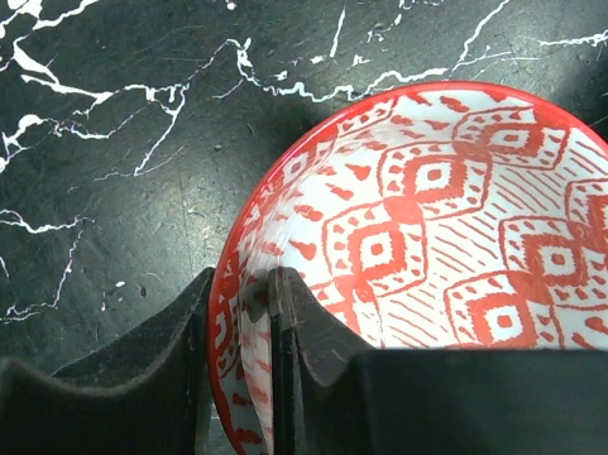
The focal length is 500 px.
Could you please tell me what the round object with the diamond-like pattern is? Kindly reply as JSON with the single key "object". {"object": "bowl"}
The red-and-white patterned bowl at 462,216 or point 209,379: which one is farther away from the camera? the red-and-white patterned bowl at 462,216
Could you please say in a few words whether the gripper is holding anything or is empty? Holding a rim between its fingers
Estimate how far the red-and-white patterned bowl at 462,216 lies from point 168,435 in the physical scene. approximately 11.8 centimeters
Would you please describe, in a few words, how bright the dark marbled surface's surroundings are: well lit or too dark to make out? Well lit
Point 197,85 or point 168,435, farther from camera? point 197,85
